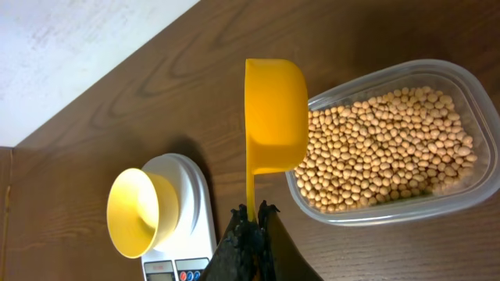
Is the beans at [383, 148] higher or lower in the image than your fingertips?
higher
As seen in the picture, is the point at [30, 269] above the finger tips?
no
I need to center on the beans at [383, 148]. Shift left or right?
right
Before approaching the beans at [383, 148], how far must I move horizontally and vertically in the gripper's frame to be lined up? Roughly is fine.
right 12 cm; down 3 cm
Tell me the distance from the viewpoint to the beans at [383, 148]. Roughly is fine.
22 cm
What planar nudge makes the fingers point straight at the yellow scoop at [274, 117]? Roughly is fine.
right 1 cm; up 4 cm
